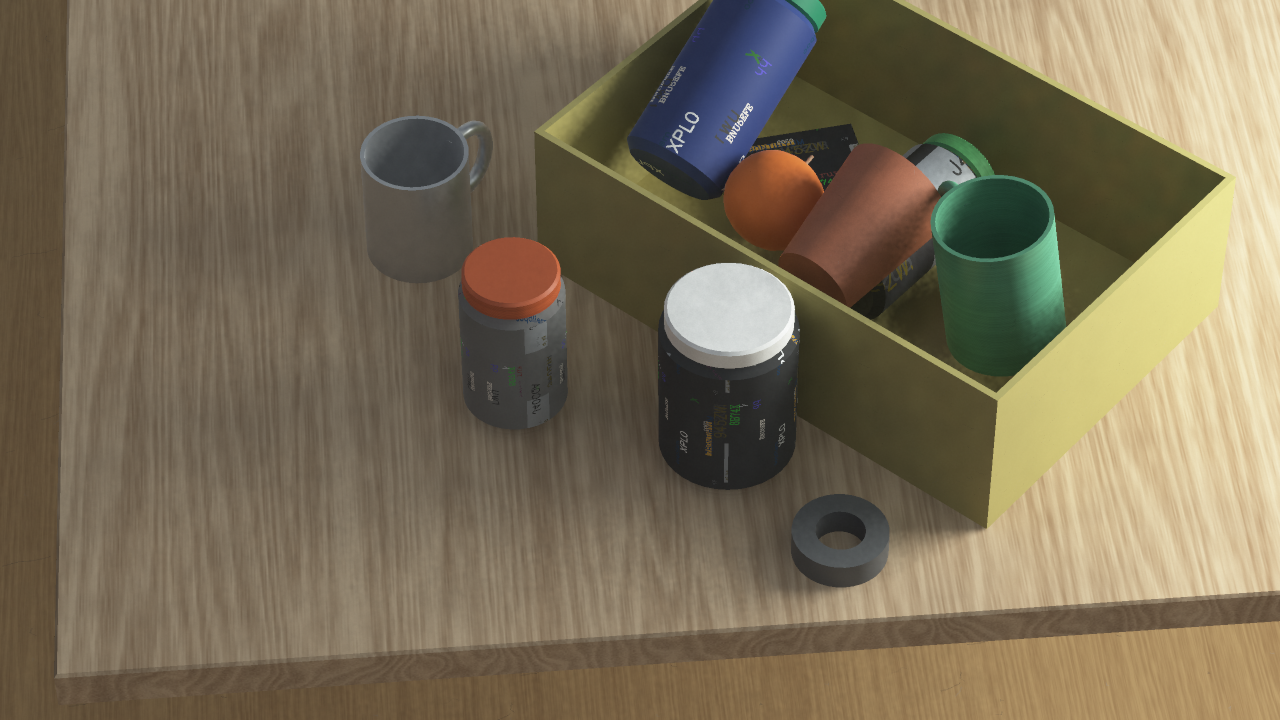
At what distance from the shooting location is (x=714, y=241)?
2605mm

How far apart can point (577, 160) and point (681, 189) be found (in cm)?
9.6

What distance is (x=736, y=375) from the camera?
253.0cm

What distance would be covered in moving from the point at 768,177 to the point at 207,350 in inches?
15.44

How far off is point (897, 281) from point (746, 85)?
16.4 centimetres

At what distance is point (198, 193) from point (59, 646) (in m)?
0.41

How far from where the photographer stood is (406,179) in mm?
2767

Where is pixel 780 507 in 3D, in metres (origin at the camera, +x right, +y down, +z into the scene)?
(0.090, 0.095, 2.601)

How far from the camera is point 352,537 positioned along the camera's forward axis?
8.481 feet

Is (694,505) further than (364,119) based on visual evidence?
No

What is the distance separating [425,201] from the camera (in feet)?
8.82

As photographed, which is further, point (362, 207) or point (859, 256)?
point (362, 207)

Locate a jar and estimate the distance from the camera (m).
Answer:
(513, 333), 2.576 m

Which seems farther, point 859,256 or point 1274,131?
point 1274,131

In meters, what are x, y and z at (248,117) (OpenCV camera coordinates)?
(-0.276, -0.171, 2.857)

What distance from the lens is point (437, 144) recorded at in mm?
2741

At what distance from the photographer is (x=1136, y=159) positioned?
8.812 feet

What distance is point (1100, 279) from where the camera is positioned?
2738 millimetres

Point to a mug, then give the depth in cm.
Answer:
[997, 272], 254.1 cm
